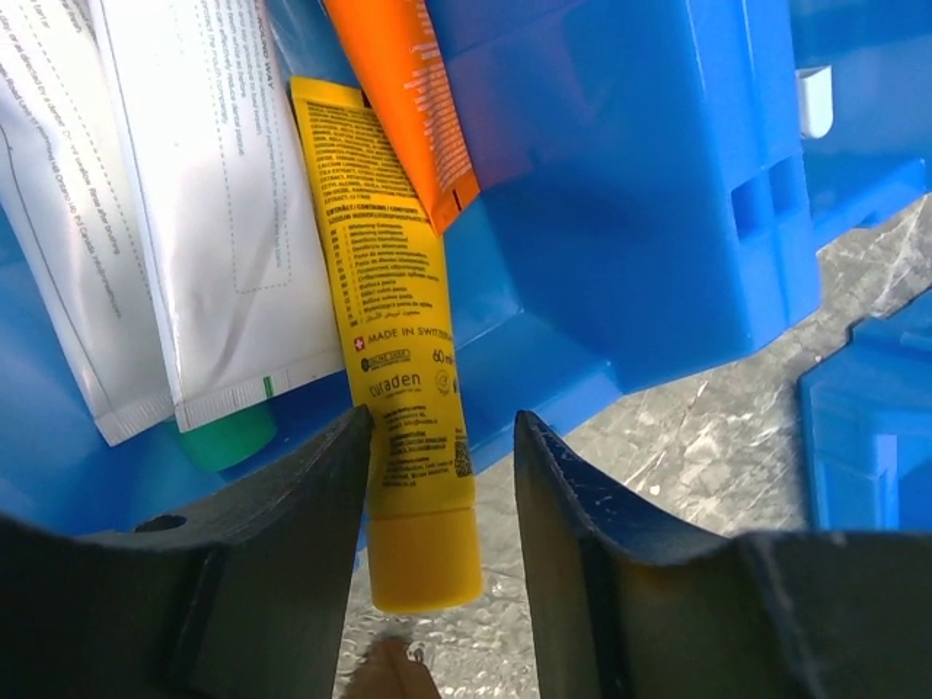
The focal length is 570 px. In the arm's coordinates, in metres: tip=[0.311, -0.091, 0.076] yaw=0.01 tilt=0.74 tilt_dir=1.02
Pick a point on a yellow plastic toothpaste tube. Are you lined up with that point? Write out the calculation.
Yellow plastic toothpaste tube: pixel (386, 265)
Spot straight below the gripper: (441, 420)
Offset right in the image ≈ -0.009 m
Offset up in the image ≈ 0.039 m
Image right, in the arm's axes = (cos(yaw), sin(yaw)) = (cos(0.01), sin(0.01)) = (1.000, 0.010)
Image up, in the arm's axes = (-sin(yaw), cos(yaw)) = (-0.010, 1.000)
Move = offset right × image right + offset up × image up = -0.009 × (1.000, 0.010) + 0.039 × (-0.010, 1.000) = (-0.009, 0.039) m
Target = tip + move = (0.311, -0.091) + (-0.009, 0.039) = (0.302, -0.052) m
Length of the move = √((-0.009)² + 0.039²) = 0.040 m
Lined up (within 0.02 m)? 0.040 ≥ 0.02, so no
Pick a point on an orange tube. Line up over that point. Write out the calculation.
Orange tube: pixel (386, 37)
Spot straight below the gripper: (441, 420)
Offset right in the image ≈ -0.003 m
Offset up in the image ≈ 0.097 m
Image right, in the arm's axes = (cos(yaw), sin(yaw)) = (cos(0.01), sin(0.01)) = (1.000, 0.010)
Image up, in the arm's axes = (-sin(yaw), cos(yaw)) = (-0.010, 1.000)
Move = offset right × image right + offset up × image up = -0.003 × (1.000, 0.010) + 0.097 × (-0.010, 1.000) = (-0.004, 0.097) m
Target = tip + move = (0.311, -0.091) + (-0.004, 0.097) = (0.307, 0.006) m
Length of the move = √((-0.004)² + 0.097²) = 0.097 m
Lined up to begin with (within 0.02 m)? 0.097 ≥ 0.02, so no
